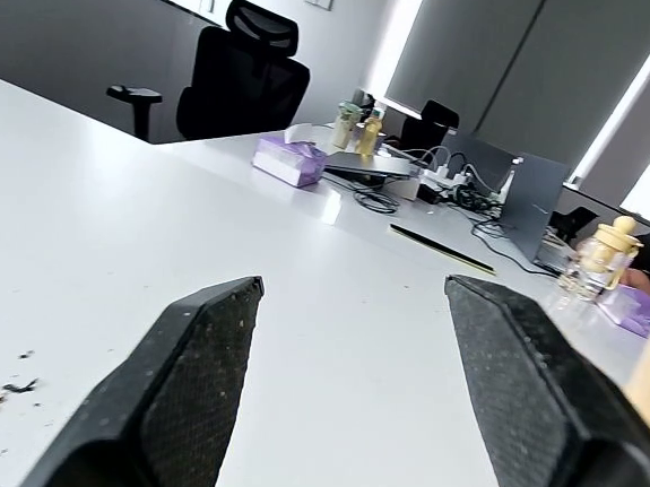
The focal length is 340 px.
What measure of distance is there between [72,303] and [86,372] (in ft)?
0.188

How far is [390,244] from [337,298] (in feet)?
0.763

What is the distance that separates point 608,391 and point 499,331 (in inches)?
0.80

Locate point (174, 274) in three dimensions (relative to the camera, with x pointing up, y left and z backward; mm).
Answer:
(-25, 122, -286)

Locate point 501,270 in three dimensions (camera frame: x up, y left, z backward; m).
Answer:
(-0.054, -0.351, -0.662)

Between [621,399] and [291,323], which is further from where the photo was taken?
[291,323]

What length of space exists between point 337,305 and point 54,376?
21.4 centimetres

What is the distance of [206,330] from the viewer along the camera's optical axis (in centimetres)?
6.9

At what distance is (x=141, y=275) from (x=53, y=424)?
0.417 ft

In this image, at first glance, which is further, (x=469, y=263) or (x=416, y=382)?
(x=469, y=263)

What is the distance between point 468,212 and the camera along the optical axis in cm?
108.2

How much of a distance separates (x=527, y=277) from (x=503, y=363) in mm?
736

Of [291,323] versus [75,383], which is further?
[291,323]

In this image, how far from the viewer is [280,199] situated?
549 mm

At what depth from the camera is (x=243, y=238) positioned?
383mm

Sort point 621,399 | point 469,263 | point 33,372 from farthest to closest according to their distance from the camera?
point 469,263 → point 33,372 → point 621,399

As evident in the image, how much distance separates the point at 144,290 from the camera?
10.11 inches

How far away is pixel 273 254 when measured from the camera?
1.237 ft

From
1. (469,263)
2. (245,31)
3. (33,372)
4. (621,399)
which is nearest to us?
(621,399)

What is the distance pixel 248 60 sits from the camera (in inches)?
62.02

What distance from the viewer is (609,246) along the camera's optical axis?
65.6 cm

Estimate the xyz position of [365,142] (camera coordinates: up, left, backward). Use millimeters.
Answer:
(334, -138, -1158)

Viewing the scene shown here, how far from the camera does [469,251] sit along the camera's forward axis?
0.694m
